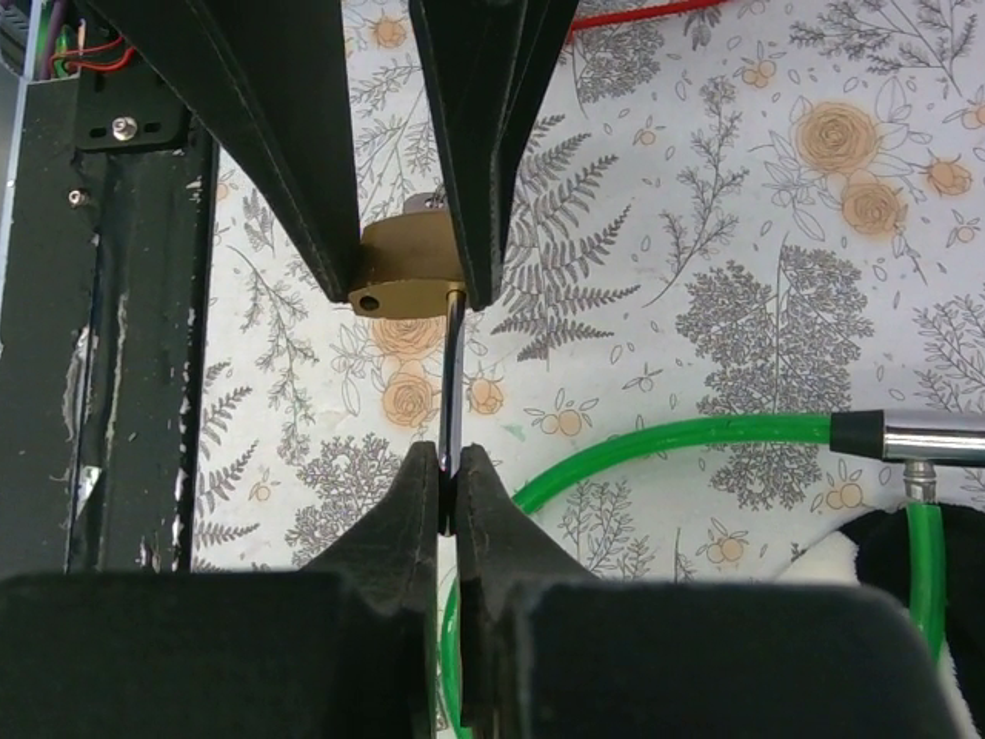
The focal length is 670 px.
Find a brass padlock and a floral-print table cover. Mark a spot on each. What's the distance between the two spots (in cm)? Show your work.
Brass padlock: at (408, 276), depth ~ 15.5 cm
Floral-print table cover: at (808, 222), depth ~ 33.0 cm
Gap across the image ~ 19.5 cm
Depth gap = 33.0 - 15.5 = 17.5 cm
Straight-line distance = sqrt(gap across the image**2 + depth gap**2) = sqrt(19.5**2 + 17.5**2) = 26.2 cm
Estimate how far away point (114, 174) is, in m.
0.392
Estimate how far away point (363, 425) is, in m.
0.345
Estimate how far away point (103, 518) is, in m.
0.355
